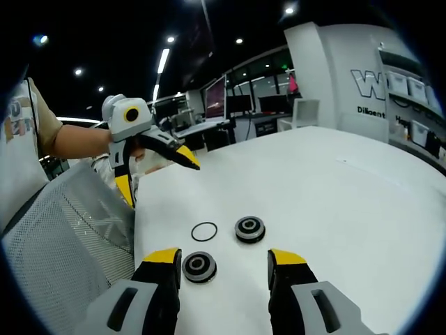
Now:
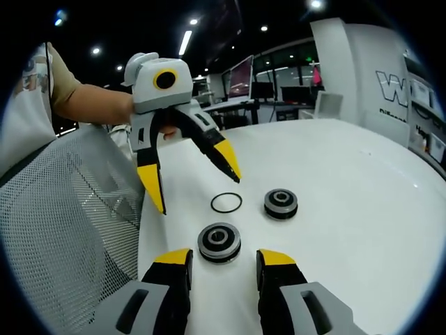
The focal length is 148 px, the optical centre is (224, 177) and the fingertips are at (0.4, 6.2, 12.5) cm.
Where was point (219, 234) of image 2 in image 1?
[197, 262]
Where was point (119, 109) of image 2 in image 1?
[99, 143]
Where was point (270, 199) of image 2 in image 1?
[239, 227]
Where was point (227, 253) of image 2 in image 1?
[205, 276]
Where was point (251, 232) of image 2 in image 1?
[226, 256]
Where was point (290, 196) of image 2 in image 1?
[257, 223]
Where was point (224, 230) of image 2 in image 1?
[201, 258]
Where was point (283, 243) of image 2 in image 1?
[253, 265]
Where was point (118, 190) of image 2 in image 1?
[108, 218]
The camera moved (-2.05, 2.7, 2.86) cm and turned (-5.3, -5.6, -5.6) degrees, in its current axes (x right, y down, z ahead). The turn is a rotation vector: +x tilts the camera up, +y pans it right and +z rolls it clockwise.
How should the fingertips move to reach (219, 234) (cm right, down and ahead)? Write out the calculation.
Match in image 1: (197, 262)
Lens distortion: too large to triangulate
Estimated depth ≈ 13.6 cm
Right of the camera ≈ -0.5 cm
Down from the camera ≈ 5.6 cm
Offset = (right, down, depth) - fingertips = (-0.5, 5.6, 13.6) - (0.4, 6.2, 12.5) = (-0.9, -0.6, 1.1) cm
Would closing now pinch that exact spot? maybe
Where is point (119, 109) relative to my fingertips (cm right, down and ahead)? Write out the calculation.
Match in image 1: (99, 143)
Lens distortion: too large to triangulate
Estimated depth ≈ 18.6 cm
Right of the camera ≈ -18.0 cm
Down from the camera ≈ -11.6 cm
Offset = (right, down, depth) - fingertips = (-18.0, -11.6, 18.6) - (0.4, 6.2, 12.5) = (-18.4, -17.8, 6.1) cm
Would closing now pinch that exact spot? no
